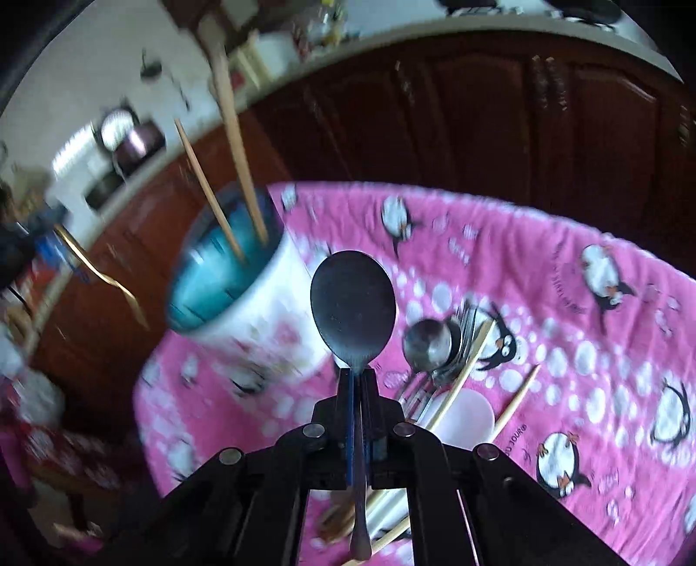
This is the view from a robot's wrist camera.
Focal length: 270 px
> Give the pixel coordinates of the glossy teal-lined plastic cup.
<226, 278>
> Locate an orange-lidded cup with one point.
There isn't an orange-lidded cup in this view.
